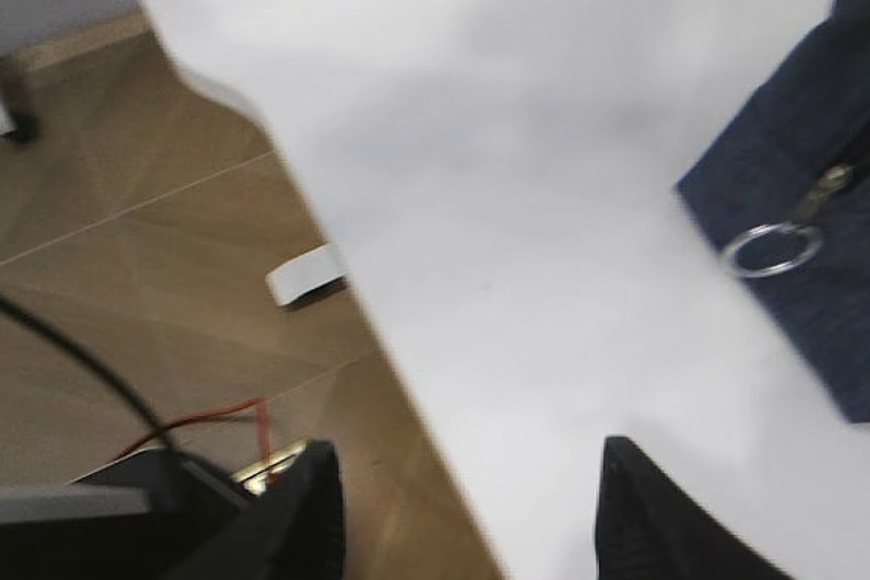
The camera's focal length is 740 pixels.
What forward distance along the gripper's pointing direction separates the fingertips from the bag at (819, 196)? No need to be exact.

Roughly 13 centimeters ahead of the tips.

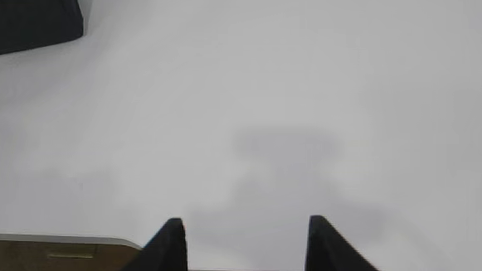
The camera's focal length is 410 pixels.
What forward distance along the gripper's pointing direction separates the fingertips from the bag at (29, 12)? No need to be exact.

Roughly 37 centimeters ahead of the tips.

